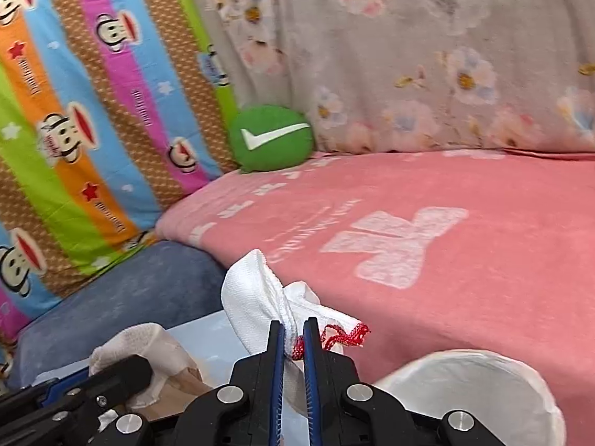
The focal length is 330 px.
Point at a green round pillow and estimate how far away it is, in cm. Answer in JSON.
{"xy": [267, 136], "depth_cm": 127.5}
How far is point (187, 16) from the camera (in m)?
1.020
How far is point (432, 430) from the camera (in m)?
0.070
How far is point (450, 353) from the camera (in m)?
0.364
